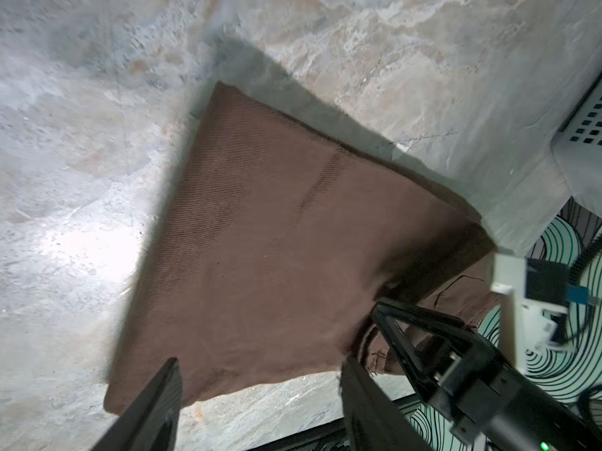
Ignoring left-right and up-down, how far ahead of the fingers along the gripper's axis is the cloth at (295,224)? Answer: roughly 11.4 cm
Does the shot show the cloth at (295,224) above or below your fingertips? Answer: above
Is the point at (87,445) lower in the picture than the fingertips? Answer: yes
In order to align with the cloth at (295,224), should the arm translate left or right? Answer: right
